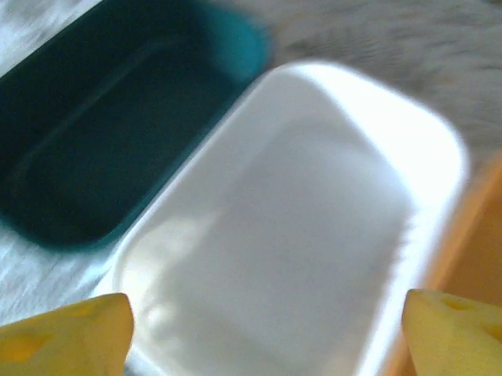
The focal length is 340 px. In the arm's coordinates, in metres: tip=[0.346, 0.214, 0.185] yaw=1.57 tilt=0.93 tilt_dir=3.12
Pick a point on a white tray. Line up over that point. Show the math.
White tray: pixel (266, 272)
Spot straight below the gripper: (262, 339)
Offset right in the image ≈ 0.004 m
Offset up in the image ≈ 0.047 m
Image right, in the arm's axes = (cos(yaw), sin(yaw)) = (cos(1.57), sin(1.57)) = (0.001, 1.000)
Image up, in the arm's axes = (-sin(yaw), cos(yaw)) = (-1.000, 0.001)
Move = offset right × image right + offset up × image up = 0.004 × (0.001, 1.000) + 0.047 × (-1.000, 0.001) = (-0.047, 0.004) m
New position = tip + move = (0.346, 0.214) + (-0.047, 0.004) = (0.299, 0.218) m
Distance to move = √((-0.047)² + 0.004²) = 0.047 m
Lined up to begin with (within 0.02 m)? 0.047 ≥ 0.02, so no
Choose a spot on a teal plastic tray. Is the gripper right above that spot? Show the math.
Teal plastic tray: pixel (92, 122)
Spot straight below the gripper: (262, 339)
Offset right in the image ≈ -0.156 m
Offset up in the image ≈ 0.185 m
Image right, in the arm's axes = (cos(yaw), sin(yaw)) = (cos(1.57), sin(1.57)) = (0.001, 1.000)
Image up, in the arm's axes = (-sin(yaw), cos(yaw)) = (-1.000, 0.001)
Move = offset right × image right + offset up × image up = -0.156 × (0.001, 1.000) + 0.185 × (-1.000, 0.001) = (-0.185, -0.156) m
New position = tip + move = (0.346, 0.214) + (-0.185, -0.156) = (0.161, 0.058) m
Distance to move = √((-0.185)² + (-0.156)²) = 0.242 m
Lined up (within 0.02 m)? 0.242 ≥ 0.02, so no
